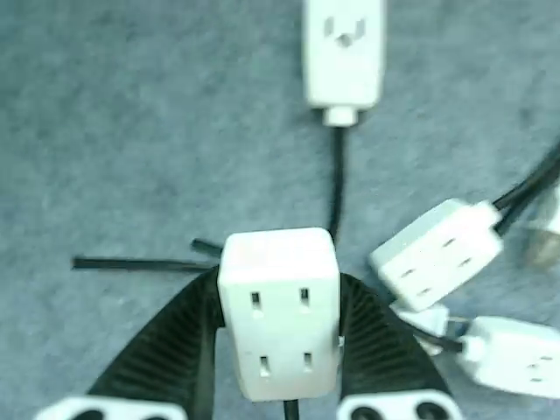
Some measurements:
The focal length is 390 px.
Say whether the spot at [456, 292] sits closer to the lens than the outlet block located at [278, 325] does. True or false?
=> false
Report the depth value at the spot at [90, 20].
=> 16.9 cm
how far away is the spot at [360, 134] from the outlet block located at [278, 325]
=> 10.1 cm
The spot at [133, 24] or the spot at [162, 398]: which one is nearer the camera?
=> the spot at [162, 398]
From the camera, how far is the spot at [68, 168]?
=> 18.0 cm
